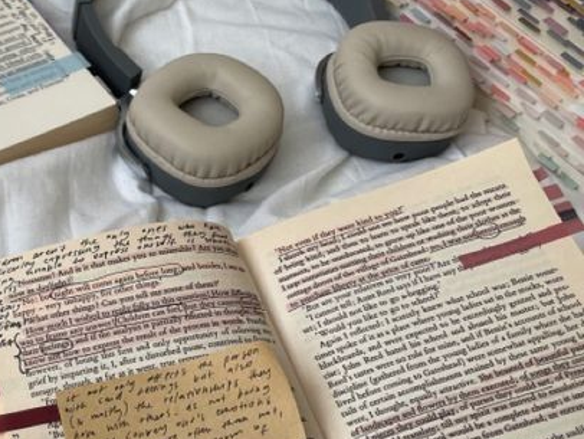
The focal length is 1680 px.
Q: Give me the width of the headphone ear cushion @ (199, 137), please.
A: 6.0 centimetres wide.
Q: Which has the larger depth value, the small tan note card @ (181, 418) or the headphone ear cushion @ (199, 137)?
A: I'd go with the headphone ear cushion.
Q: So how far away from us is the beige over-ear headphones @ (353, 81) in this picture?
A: It's 65.6 centimetres away.
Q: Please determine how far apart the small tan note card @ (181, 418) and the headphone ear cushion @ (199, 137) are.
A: It's about 13.9 centimetres.
